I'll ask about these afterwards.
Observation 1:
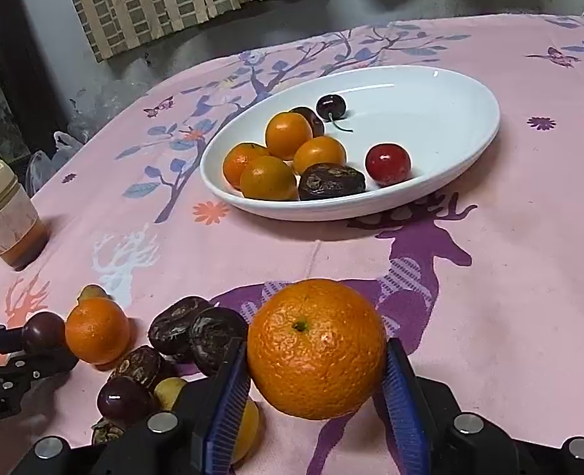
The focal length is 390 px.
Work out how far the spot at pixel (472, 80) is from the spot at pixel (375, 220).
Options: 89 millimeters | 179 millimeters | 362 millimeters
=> 179 millimeters
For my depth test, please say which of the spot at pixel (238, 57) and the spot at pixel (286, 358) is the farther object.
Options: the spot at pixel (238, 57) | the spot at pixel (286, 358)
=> the spot at pixel (238, 57)
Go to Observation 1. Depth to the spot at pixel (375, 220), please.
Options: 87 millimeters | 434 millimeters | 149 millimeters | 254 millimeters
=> 254 millimeters
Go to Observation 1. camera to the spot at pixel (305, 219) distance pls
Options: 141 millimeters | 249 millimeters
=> 249 millimeters
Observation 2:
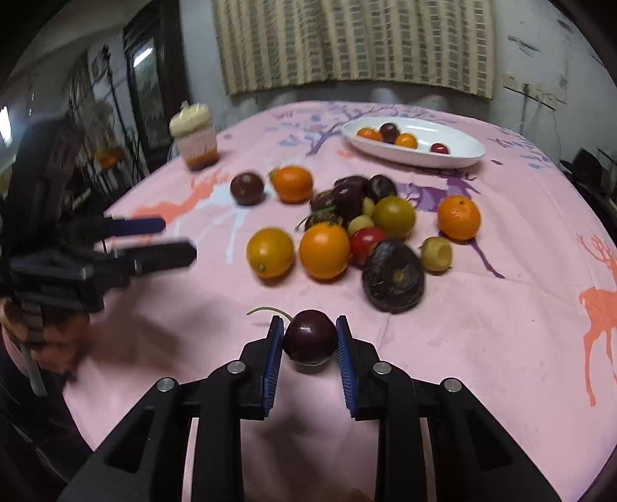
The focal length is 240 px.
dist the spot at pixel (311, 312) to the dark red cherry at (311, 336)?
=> 13 millimeters.
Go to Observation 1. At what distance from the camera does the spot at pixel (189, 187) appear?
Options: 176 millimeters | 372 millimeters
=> 372 millimeters
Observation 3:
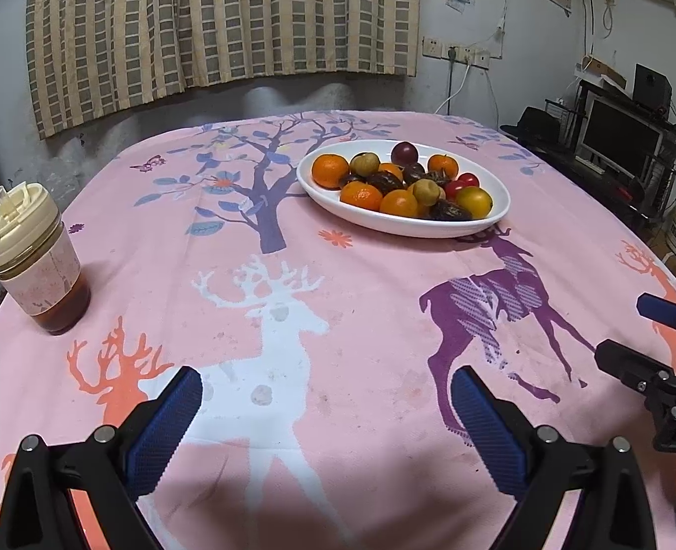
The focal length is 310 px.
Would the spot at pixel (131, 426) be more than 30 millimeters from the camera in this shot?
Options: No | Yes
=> Yes
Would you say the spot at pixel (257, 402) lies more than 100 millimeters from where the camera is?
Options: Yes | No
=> Yes
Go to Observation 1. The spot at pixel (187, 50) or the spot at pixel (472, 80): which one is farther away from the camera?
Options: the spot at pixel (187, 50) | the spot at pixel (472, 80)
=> the spot at pixel (187, 50)
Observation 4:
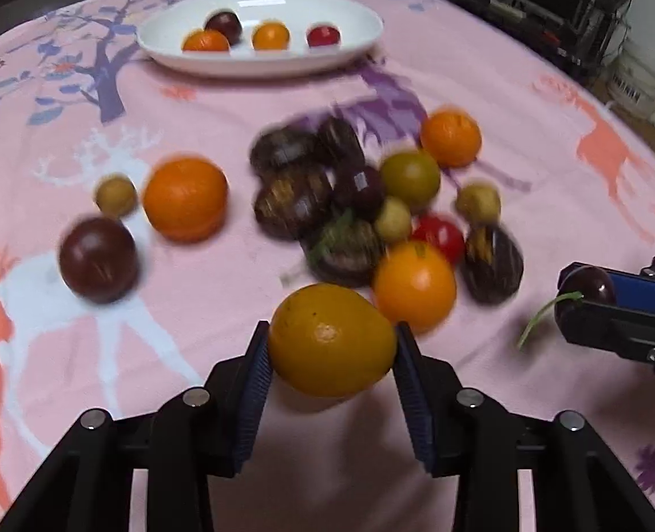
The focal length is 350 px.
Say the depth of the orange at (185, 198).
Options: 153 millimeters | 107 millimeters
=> 153 millimeters
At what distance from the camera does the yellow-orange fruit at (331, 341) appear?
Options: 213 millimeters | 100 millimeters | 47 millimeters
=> 100 millimeters
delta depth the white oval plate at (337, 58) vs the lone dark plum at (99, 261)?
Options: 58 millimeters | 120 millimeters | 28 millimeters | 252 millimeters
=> 120 millimeters
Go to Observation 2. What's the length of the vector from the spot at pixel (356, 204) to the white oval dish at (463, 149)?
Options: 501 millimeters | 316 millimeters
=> 316 millimeters
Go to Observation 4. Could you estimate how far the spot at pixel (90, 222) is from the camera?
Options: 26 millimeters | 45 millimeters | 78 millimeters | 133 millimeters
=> 133 millimeters
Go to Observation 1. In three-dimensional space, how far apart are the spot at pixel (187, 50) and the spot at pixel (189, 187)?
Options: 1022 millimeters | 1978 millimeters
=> 1022 millimeters
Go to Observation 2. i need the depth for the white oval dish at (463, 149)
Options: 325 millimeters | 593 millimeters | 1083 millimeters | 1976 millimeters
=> 325 millimeters
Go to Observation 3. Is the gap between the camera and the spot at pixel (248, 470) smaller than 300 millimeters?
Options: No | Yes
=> Yes
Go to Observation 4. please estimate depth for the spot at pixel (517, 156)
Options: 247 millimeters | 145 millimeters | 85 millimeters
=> 247 millimeters
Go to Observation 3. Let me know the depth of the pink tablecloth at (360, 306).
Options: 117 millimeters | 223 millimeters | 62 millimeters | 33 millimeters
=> 223 millimeters
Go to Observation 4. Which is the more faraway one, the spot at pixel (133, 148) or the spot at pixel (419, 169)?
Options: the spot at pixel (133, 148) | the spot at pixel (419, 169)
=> the spot at pixel (133, 148)
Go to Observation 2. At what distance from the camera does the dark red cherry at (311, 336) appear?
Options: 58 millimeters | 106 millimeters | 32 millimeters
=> 106 millimeters
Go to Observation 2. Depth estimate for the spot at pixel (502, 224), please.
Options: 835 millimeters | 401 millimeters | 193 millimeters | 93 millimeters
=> 193 millimeters
